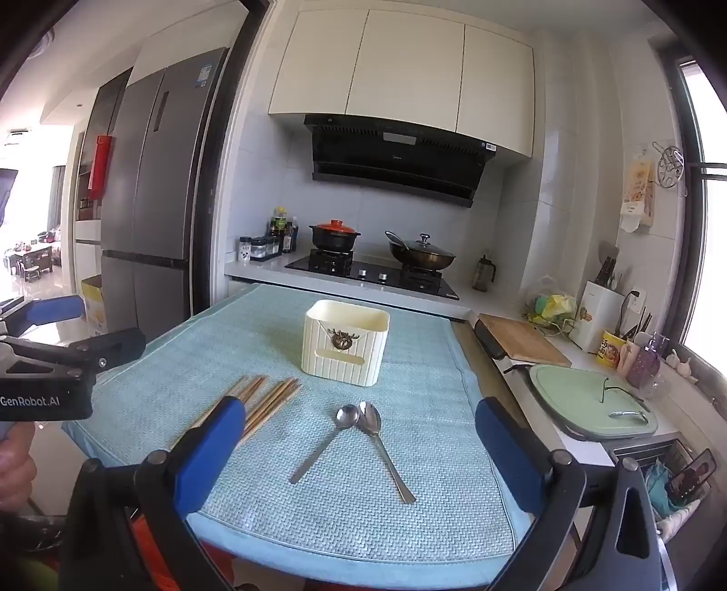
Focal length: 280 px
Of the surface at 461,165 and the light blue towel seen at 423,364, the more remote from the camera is the surface at 461,165.
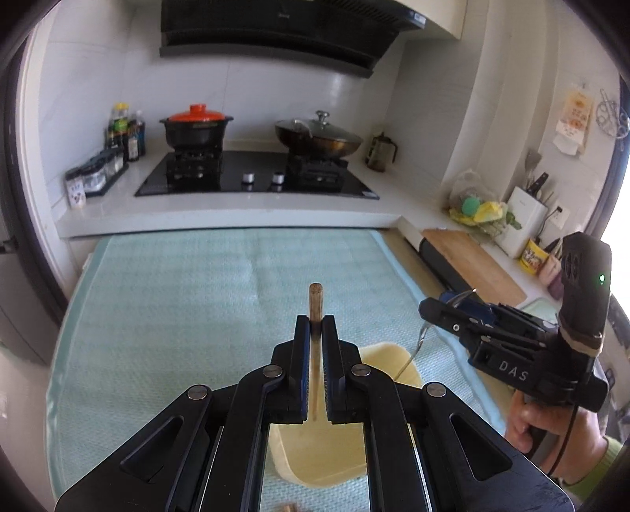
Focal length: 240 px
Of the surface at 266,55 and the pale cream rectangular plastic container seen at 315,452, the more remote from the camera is the surface at 266,55.
